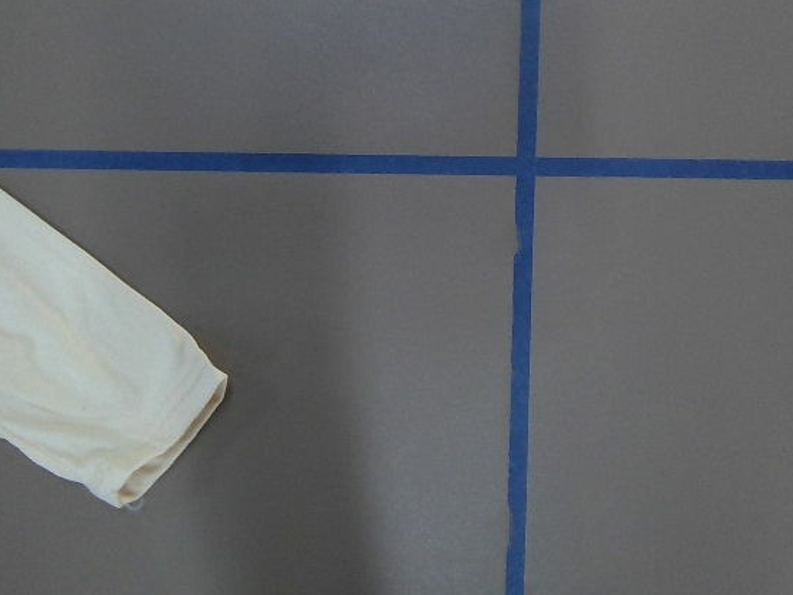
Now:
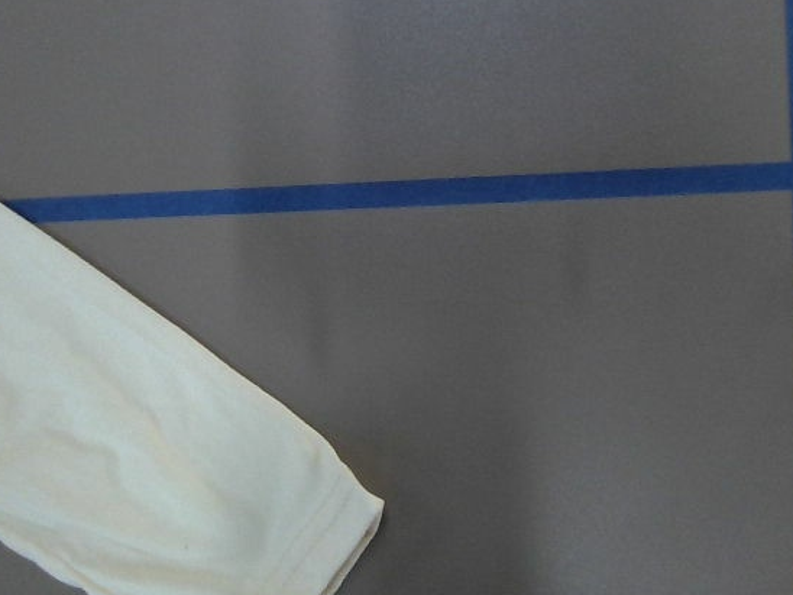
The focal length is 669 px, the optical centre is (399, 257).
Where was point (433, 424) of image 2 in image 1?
[267, 326]
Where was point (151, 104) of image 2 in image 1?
[68, 84]
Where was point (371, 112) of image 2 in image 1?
[232, 101]
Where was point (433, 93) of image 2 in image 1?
[277, 91]
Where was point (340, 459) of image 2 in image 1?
[199, 347]
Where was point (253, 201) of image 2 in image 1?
[143, 161]
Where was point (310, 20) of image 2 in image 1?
[190, 31]
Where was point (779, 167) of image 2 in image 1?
[507, 159]
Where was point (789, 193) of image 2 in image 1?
[513, 178]
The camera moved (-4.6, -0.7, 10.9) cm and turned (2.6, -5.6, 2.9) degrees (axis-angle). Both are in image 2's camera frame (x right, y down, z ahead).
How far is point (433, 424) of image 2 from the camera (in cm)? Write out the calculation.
In image 1: (267, 326)
Lens distortion: small
Corrected for the turn = (267, 326) rotated by (-2.6, 5.6, -2.9) degrees = (338, 361)
Parallax in x = 338 − 433 = -95 px
Pixels from centre = 338 − 399 = -61 px
Depth = (focal length × move right − pixels from centre × move ahead) / parallax = (669 × (-4.6) − (-61) × 10.9) / (-95) = (-3077.4 − (-664.9)) / (-95) = -2412.5 / (-95) = 25.4 cm
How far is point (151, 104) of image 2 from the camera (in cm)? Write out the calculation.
In image 1: (68, 84)
Lens distortion: small
Corrected for the turn = (68, 84) rotated by (-2.6, 5.6, -2.9) degrees = (142, 137)
Parallax in y = 137 − 104 = 33 px
Pixels from centre = 137 − 257 = -120 px
Depth = (focal length × move down − pixels from centre × move ahead) / parallax = (669 × (-0.7) − (-120) × 10.9) / 33 = (-468.3 − (-1308)) / 33 = 839.7 / 33 = 25.4 cm
